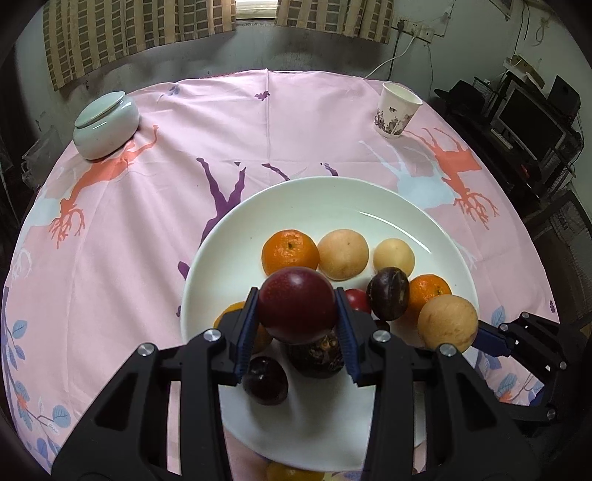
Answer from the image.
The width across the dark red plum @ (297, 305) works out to 38 mm.
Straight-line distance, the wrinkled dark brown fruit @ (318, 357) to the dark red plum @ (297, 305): 63 mm.
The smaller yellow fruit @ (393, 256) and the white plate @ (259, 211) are 122 mm apart.
